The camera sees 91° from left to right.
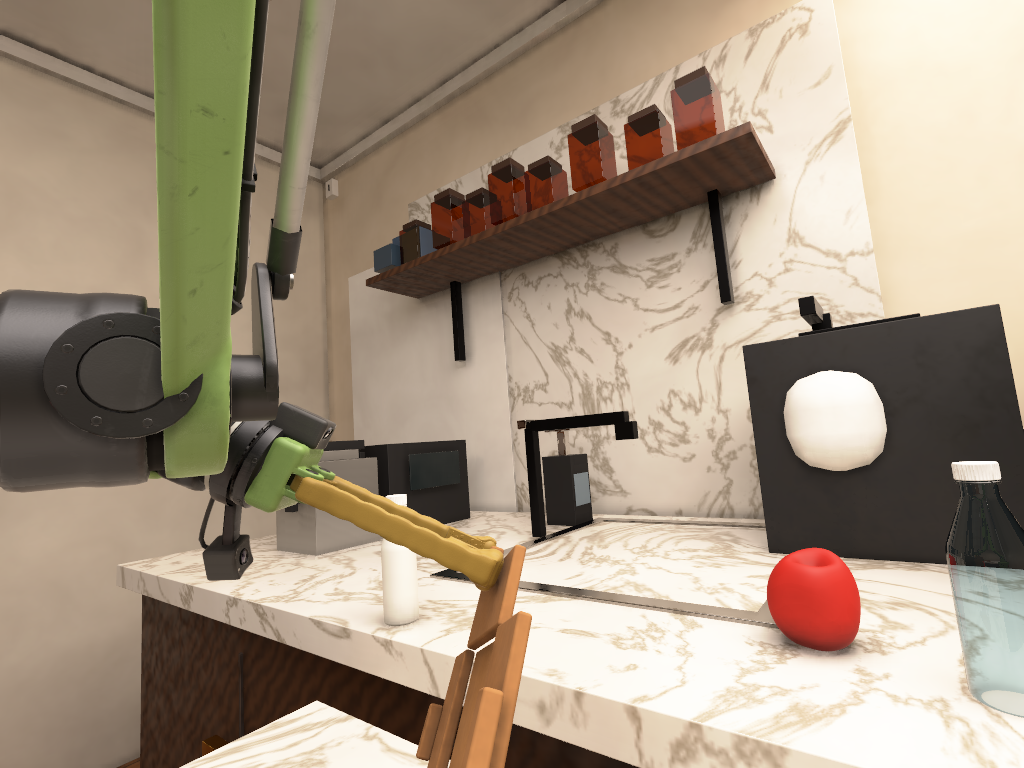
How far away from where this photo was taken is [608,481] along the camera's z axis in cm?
177.2

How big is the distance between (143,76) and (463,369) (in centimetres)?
210.4

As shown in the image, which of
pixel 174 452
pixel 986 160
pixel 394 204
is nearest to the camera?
pixel 174 452

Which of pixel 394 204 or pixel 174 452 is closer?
pixel 174 452

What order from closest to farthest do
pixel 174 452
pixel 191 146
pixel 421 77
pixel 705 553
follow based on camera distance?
pixel 191 146 < pixel 174 452 < pixel 705 553 < pixel 421 77

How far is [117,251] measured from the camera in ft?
7.757

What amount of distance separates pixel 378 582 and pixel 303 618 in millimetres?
205

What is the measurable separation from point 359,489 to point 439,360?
1.942 m

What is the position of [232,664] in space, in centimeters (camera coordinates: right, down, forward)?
(-63.0, 63.2, 113.5)

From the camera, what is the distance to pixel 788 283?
1456mm

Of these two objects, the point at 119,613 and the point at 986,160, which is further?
the point at 119,613

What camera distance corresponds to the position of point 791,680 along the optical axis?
1.756 feet

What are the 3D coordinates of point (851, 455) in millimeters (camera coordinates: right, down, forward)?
(651, 137, 967)

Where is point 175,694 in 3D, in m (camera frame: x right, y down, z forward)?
(-0.879, 0.811, 1.317)

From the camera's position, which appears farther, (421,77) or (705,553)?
(421,77)

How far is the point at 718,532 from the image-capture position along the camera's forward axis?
4.346ft

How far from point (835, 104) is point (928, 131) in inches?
10.81

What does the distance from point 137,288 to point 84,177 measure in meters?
0.524

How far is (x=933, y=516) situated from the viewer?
2.996ft

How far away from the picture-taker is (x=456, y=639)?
0.719 m

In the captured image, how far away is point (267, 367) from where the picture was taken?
0.942 feet

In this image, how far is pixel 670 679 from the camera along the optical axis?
0.557 m

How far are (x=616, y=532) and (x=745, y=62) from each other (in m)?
1.483
